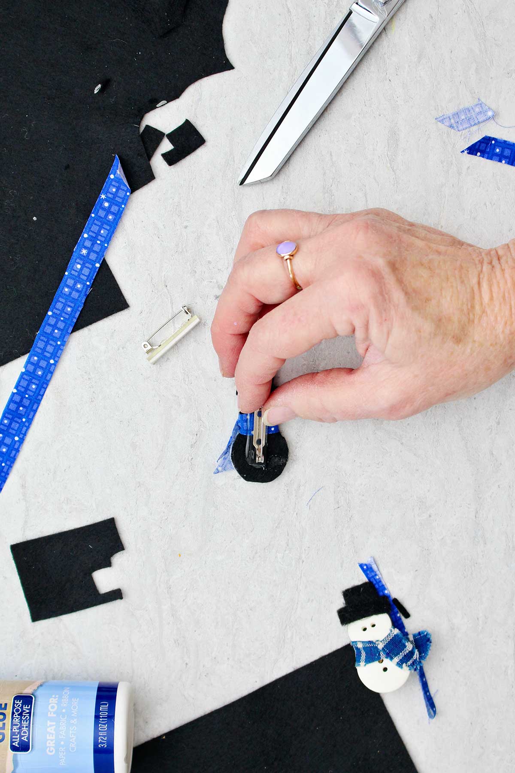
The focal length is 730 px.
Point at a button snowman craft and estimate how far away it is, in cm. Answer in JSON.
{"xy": [383, 637], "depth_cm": 28.3}
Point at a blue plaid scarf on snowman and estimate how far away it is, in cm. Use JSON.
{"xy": [395, 649], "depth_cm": 28.1}
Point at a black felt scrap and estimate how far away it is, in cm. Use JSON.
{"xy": [66, 569], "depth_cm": 28.8}
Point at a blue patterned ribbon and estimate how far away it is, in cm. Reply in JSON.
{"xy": [398, 625], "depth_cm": 28.9}
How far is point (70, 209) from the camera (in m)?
0.291
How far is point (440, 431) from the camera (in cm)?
29.3
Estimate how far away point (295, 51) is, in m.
0.294
